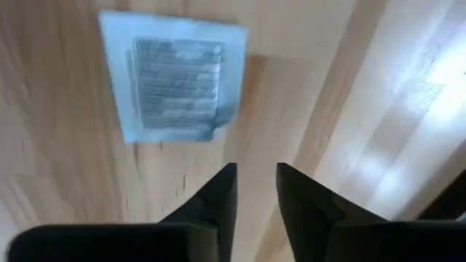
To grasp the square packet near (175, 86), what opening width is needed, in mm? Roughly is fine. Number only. 57
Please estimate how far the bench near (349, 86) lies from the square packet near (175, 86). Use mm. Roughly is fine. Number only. 87
